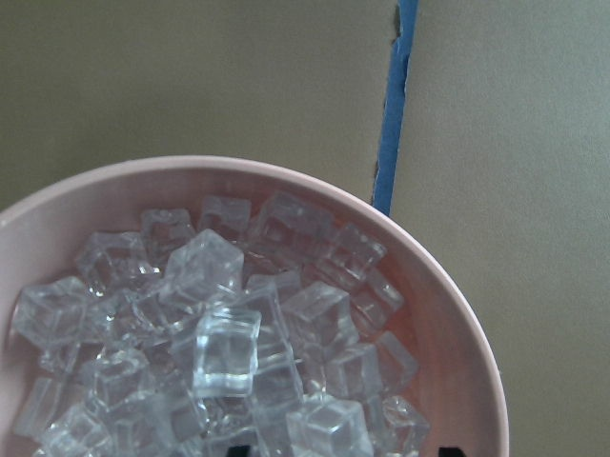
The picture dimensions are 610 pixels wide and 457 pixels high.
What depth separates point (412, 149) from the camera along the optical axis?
0.23 m

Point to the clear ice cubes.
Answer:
[226,352]

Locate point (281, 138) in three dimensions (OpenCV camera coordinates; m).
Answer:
(-0.013, -0.045, 0.226)

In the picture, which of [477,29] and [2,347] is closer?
[2,347]

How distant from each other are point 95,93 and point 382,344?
18.3cm

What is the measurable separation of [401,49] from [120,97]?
0.14m

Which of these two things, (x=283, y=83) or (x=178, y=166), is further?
(x=283, y=83)

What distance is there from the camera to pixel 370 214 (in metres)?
0.13

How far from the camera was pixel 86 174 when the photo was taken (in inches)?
4.98

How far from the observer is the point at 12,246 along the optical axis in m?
0.14

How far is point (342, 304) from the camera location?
0.566 feet

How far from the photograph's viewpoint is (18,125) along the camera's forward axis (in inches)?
8.60

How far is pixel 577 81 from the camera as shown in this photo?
231mm

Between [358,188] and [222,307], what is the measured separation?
10.2cm

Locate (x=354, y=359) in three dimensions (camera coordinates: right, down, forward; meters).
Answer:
(0.019, 0.053, 0.177)

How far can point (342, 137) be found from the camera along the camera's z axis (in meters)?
0.23

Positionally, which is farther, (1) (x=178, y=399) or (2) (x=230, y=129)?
(2) (x=230, y=129)

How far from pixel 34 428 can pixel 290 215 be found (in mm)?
140
